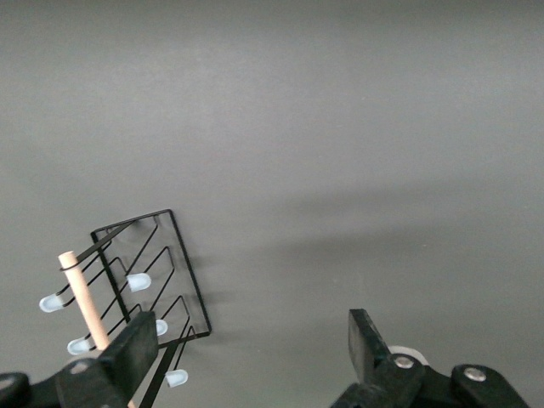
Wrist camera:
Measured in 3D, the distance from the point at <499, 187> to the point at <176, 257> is 53.0 centimetres.
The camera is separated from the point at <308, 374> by 59.0 centimetres.
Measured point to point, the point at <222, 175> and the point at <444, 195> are 35.2 centimetres apart.
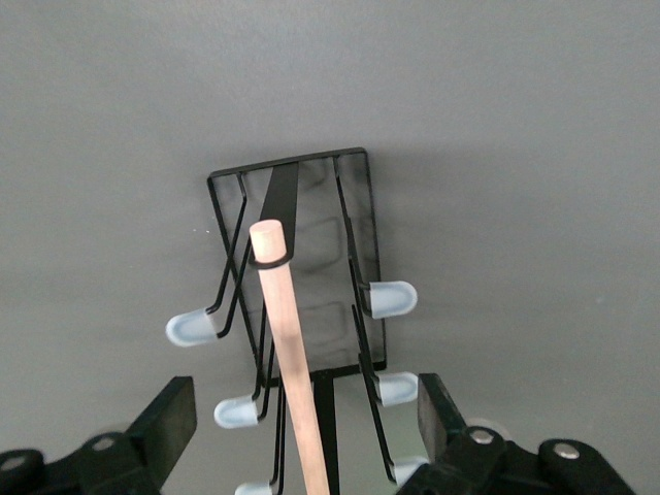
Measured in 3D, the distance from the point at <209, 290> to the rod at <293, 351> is 20.7 centimetres.
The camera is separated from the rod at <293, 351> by 19.1 centimetres.
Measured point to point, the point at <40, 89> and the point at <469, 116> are 32.9 centimetres apart.
